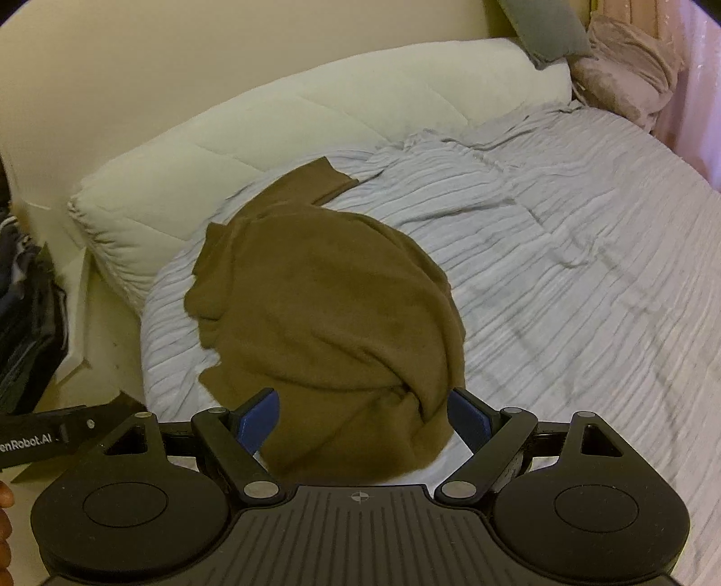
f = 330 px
How far from the camera would you say the spot at pixel [483, 58] is? [inches]
Answer: 26.2
In this picture, how far from the camera is the spot at pixel [365, 113]? [inches]
Answer: 23.2
What's the camera's distance to the spot at pixel [393, 349]? [inches]
Answer: 13.0
Find the depth of the spot at pixel [312, 110]. [inches]
Answer: 21.7
Work out how far the spot at pixel [417, 280] is from the camera's viewpoint. [inches]
Answer: 14.2
What's the depth to the spot at pixel [403, 263]? [inches]
Answer: 14.6
how far between the spot at pixel [417, 280] and the spot at pixel [365, 113]
[inches]
Answer: 16.8
What distance separates the spot at pixel [131, 510] from the camera? [inches]
Answer: 1.7
